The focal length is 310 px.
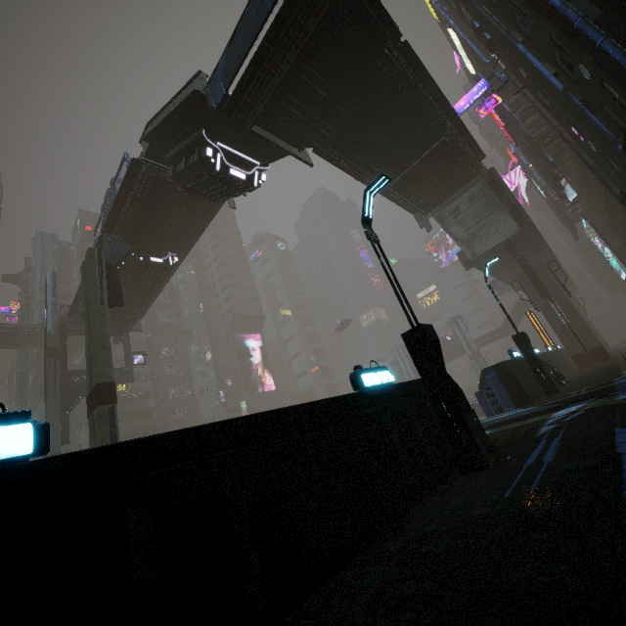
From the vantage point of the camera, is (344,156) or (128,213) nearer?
(344,156)

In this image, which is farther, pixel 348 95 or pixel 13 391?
pixel 13 391

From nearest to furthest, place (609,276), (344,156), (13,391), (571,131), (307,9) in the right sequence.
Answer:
(307,9) → (344,156) → (571,131) → (13,391) → (609,276)

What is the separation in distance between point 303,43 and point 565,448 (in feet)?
44.3

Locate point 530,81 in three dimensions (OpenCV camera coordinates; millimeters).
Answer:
(12483, -13268, 17953)

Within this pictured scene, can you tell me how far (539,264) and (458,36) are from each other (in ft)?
81.5

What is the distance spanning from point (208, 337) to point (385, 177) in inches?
2724

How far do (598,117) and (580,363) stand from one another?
59.9 ft

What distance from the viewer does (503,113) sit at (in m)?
29.0

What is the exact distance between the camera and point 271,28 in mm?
10031

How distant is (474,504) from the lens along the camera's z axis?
4266 millimetres

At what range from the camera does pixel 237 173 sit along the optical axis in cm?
1486

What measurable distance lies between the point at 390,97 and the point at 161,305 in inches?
2355

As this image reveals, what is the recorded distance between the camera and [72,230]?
63.1 m

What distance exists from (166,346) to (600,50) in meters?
63.6

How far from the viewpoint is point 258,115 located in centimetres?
1240

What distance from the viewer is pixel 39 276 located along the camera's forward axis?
51.1 metres

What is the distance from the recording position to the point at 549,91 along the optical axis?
16.4m

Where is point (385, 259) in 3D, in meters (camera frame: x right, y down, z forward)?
(1.87, -1.37, 8.02)

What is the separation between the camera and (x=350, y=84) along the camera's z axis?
42.9 feet

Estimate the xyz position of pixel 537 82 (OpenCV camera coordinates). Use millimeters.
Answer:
(12192, -12511, 17000)

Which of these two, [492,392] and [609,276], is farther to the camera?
[609,276]

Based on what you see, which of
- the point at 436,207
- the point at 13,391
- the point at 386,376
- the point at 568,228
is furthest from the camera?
the point at 13,391
